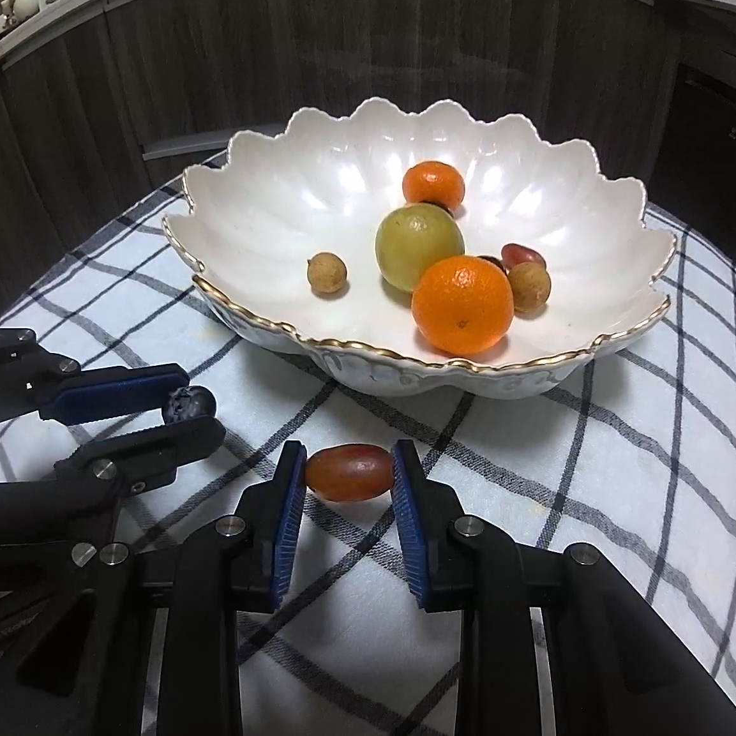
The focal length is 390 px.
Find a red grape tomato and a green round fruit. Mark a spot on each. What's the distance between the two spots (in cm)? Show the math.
Red grape tomato: at (350, 472), depth ≈ 10.9 cm
Green round fruit: at (419, 249), depth ≈ 18.0 cm
Gap across the image ≈ 8.8 cm
Depth gap = 18.0 - 10.9 = 7.1 cm
Straight-line distance = √(gap across the image² + depth gap²) = √(8.8² + 7.1²) = 11.3 cm
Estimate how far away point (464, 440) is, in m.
0.16
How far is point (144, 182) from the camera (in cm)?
70.3
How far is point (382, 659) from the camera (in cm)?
10.3
